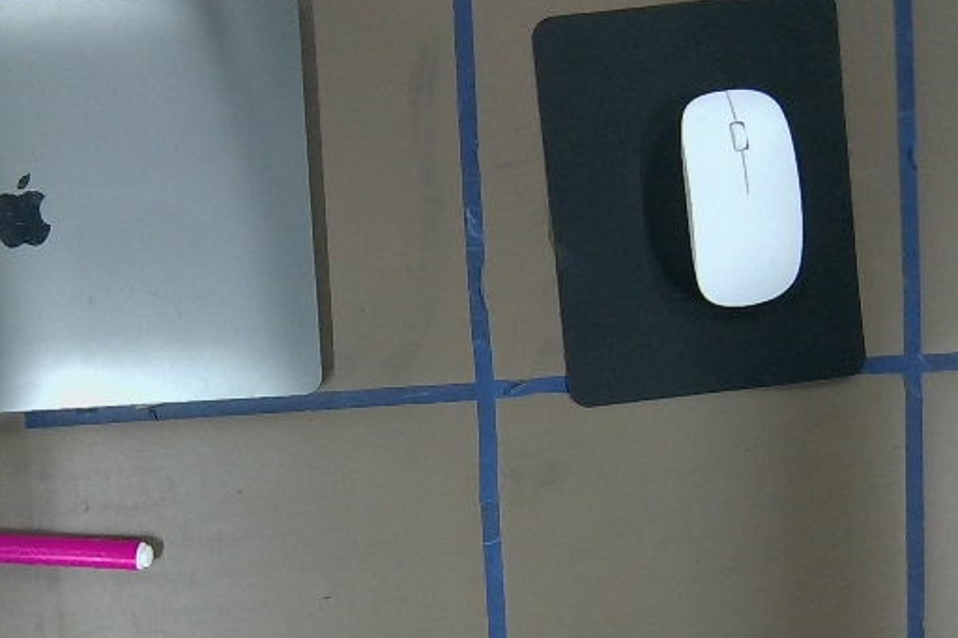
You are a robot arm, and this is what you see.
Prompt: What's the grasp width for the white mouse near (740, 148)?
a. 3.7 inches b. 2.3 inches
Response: b

